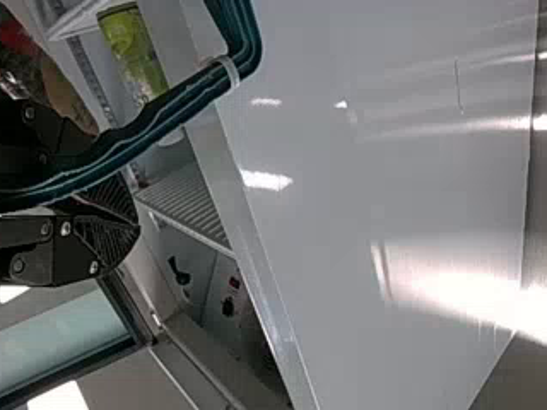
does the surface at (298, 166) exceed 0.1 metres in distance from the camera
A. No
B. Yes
B
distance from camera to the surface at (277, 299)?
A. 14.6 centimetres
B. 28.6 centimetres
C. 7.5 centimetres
B
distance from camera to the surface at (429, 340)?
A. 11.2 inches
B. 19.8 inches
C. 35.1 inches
B
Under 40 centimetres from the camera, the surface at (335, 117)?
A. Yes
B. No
A
